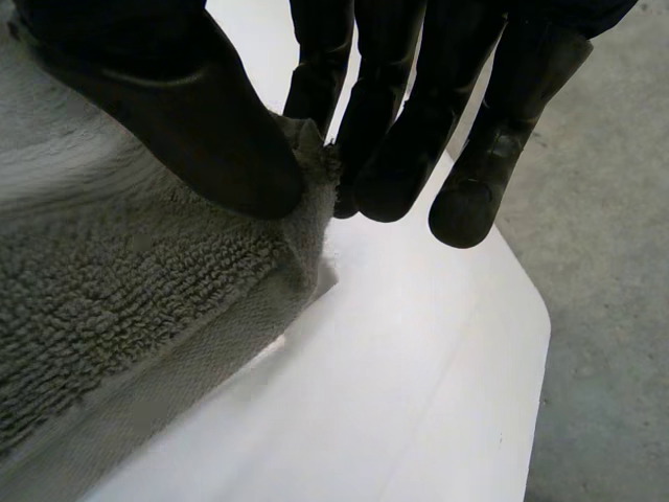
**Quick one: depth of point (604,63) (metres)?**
0.472

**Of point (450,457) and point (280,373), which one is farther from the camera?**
point (450,457)

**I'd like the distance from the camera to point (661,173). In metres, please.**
0.482

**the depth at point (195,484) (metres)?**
0.174

